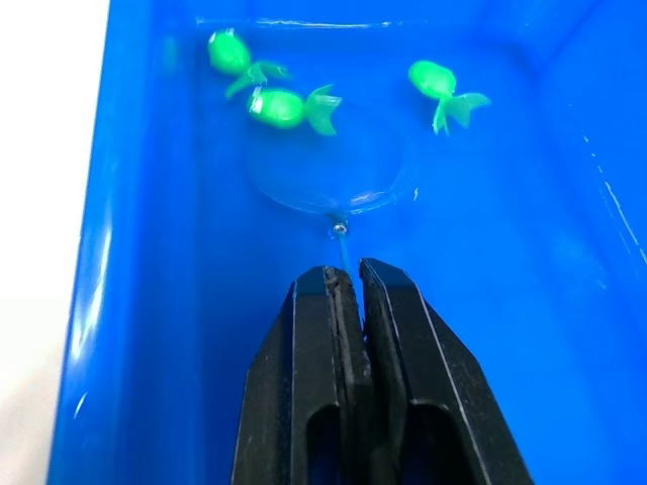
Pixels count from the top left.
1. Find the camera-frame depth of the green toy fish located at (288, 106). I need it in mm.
169 mm
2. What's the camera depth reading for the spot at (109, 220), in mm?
78 mm
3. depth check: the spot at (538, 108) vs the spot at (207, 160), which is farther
The spot at (538, 108)
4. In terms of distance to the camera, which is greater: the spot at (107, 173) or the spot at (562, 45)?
The spot at (562, 45)
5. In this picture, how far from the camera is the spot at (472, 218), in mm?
175 mm
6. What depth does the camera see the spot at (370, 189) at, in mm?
169 mm
